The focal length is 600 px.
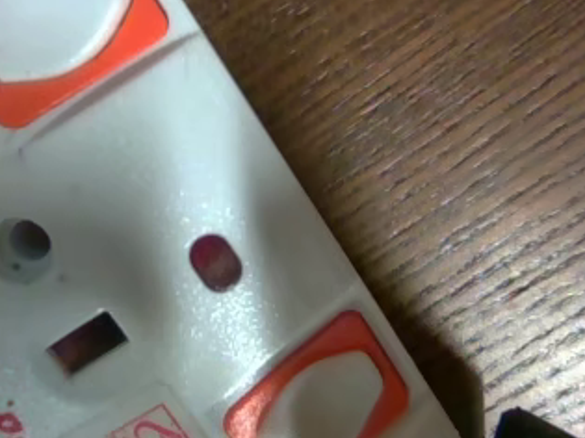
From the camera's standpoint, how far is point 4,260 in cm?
6.2

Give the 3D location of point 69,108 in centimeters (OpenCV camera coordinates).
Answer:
(-2.3, -1.2, 6.1)

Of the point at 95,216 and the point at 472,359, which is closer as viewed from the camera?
the point at 95,216

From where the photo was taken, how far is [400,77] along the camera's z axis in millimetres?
91

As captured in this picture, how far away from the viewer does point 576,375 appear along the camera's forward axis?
10.6 centimetres

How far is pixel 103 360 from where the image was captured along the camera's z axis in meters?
0.07

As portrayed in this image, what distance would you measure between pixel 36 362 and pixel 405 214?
58mm

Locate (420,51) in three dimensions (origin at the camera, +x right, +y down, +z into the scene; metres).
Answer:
(0.018, -0.025, 0.091)

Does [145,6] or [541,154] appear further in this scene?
[541,154]

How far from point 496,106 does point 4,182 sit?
2.78 inches

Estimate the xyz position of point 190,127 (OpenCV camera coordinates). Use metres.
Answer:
(-0.011, -0.010, 0.065)

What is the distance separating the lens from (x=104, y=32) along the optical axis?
0.06 m

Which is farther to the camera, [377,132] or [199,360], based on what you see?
[377,132]

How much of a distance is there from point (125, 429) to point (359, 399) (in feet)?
0.09

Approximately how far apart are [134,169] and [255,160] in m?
0.01

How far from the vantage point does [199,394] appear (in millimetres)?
69

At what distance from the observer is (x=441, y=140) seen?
0.308 feet

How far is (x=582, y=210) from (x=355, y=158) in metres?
0.04

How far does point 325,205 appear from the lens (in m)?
0.09

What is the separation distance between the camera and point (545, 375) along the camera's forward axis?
0.345 ft
